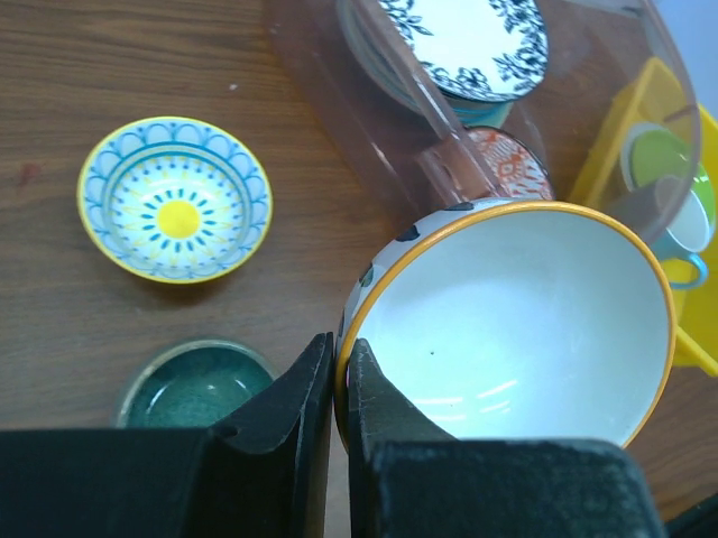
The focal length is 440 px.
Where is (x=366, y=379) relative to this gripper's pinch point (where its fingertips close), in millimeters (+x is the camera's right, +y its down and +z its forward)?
(8, 0, -47)

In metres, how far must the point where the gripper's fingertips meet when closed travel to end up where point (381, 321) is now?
0.021

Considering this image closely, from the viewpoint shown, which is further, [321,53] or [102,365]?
[321,53]

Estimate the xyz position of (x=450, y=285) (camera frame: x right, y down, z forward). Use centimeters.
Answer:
(3.2, 0.5, 16.8)

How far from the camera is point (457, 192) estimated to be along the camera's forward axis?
0.896 ft

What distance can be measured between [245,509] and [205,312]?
31.4 cm

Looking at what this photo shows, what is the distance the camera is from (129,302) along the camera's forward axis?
1.030 feet

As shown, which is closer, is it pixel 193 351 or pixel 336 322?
pixel 193 351

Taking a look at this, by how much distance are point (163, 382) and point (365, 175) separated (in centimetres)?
24.1

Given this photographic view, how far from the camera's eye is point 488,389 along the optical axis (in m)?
0.174

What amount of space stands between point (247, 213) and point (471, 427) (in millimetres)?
234

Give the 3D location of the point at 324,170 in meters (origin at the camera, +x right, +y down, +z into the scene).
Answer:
(-0.039, -0.095, 0.409)

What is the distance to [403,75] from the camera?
10.59 inches

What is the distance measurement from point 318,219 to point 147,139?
0.487 feet

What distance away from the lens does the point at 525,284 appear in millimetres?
167

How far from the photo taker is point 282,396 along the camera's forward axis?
3.57 inches

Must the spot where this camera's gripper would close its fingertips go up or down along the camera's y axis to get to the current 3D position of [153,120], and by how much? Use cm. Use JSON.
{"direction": "up", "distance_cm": 13.0}

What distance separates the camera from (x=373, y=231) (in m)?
0.413

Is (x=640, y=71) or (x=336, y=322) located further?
(x=640, y=71)

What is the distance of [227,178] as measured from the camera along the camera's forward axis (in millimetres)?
340

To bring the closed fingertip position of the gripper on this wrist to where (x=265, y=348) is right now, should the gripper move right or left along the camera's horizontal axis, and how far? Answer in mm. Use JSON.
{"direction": "left", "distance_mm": 71}

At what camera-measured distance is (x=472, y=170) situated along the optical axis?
26.6 centimetres

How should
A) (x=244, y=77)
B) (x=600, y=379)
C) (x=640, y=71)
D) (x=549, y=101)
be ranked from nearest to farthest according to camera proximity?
(x=600, y=379)
(x=244, y=77)
(x=640, y=71)
(x=549, y=101)

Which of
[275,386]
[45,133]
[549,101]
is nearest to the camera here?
[275,386]

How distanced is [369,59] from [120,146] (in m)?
0.179

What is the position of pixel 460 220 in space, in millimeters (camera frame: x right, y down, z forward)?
(26, -15, 121)

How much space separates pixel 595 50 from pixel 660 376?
17.68 inches
